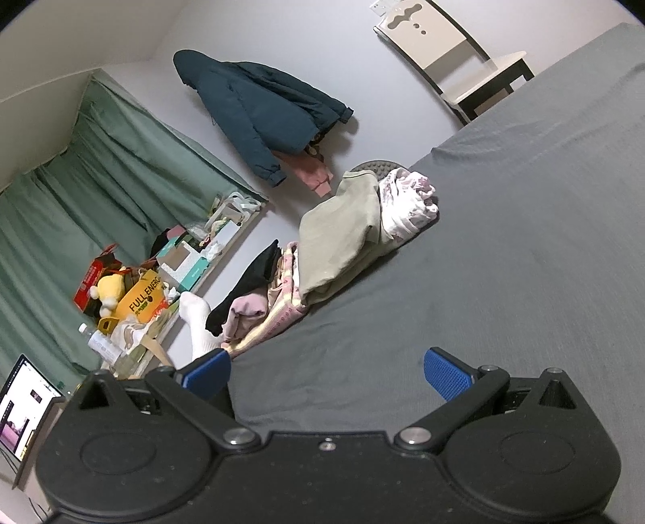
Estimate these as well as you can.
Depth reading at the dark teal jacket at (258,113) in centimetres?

116.0

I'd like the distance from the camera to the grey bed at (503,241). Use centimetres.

23.1

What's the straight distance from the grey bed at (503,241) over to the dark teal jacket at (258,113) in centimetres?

126.1

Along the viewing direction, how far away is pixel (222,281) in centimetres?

108.7

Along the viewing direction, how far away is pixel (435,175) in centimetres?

42.0

